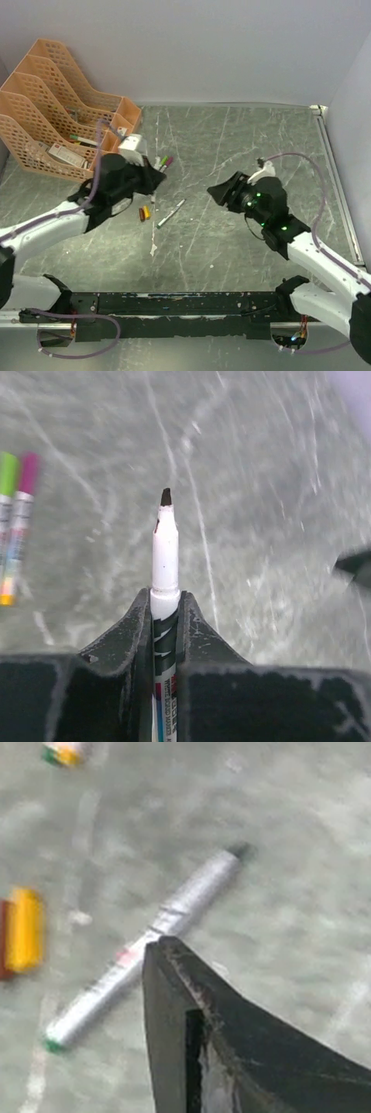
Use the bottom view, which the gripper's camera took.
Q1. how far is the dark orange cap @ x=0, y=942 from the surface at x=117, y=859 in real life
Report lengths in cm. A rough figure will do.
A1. They're about 8cm apart.

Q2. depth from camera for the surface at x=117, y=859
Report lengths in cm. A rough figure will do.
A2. I'd estimate 38cm.

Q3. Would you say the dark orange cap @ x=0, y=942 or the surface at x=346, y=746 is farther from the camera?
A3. The dark orange cap @ x=0, y=942 is further away.

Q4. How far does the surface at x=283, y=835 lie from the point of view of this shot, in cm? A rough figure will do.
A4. The surface at x=283, y=835 sits about 33cm away.

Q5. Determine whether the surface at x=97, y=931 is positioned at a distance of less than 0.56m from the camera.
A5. Yes

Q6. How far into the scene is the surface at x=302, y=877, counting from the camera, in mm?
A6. The surface at x=302, y=877 sits about 318mm away.

